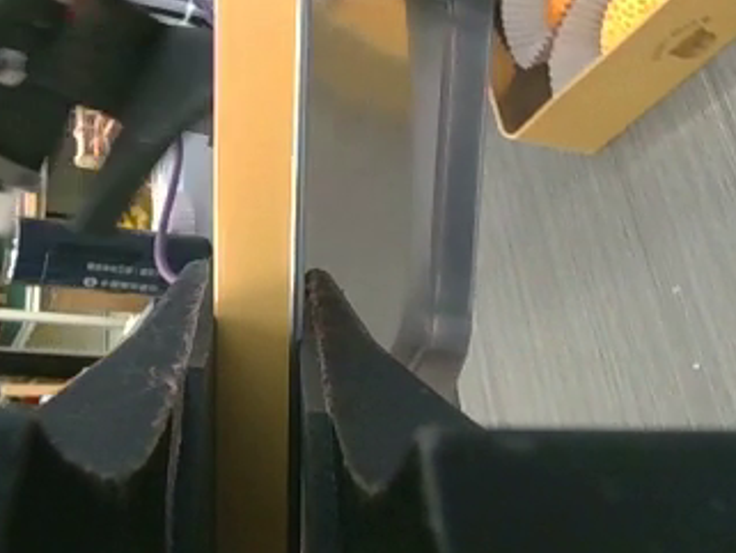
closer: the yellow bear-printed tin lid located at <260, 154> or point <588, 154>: The yellow bear-printed tin lid located at <260, 154>.
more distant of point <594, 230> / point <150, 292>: Point <150, 292>.
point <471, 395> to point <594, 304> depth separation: 8 cm.
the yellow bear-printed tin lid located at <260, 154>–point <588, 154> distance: 39 cm.
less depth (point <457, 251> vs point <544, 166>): Point <457, 251>.
